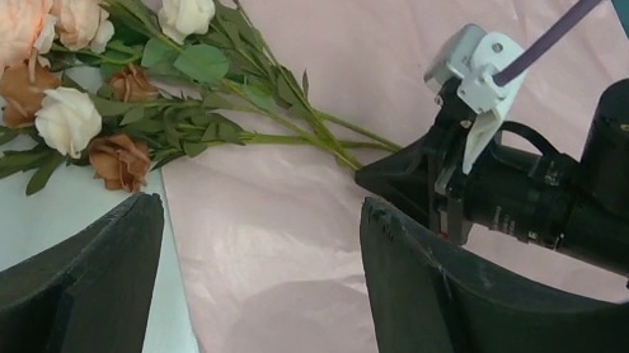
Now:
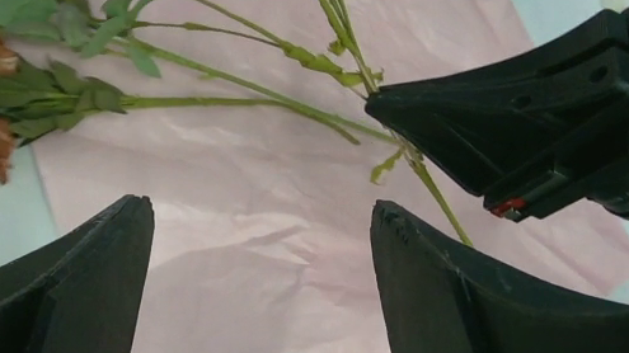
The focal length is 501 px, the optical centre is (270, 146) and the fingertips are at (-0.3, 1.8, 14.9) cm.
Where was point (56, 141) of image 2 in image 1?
[183, 168]
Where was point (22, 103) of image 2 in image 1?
[158, 130]
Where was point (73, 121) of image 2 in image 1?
[198, 149]
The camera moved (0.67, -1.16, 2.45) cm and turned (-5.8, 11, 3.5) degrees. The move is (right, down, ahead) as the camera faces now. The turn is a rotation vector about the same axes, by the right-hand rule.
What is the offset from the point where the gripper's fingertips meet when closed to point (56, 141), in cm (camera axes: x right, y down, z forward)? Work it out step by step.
In image 1: (183, 168)
Lens distortion: small, but there's too little parallax to triangulate reliably
Depth by eye: about 33.7 cm
Right of the camera = (x - centre x) * depth / focal length = (56 - 270) * 33.7 / 501 = -14.4 cm
Down from the camera = (y - centre y) * depth / focal length = (141 - 146) * 33.7 / 501 = -0.3 cm
Offset = (right, down, depth) - fingertips = (-14.4, -0.3, 33.7) - (-0.3, 1.8, 14.9) = (-14.1, -2.1, 18.8) cm
Is that point where the fingertips would close? no
